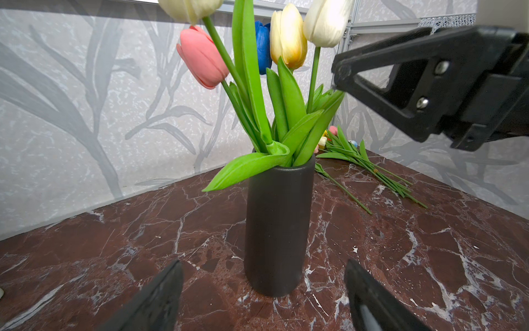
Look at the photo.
1. Roughly where is the black vase relative to the camera, in m? Use x right, y down, z forward for the axes and give x, y, z.
(0.017, 0.023, 0.193)
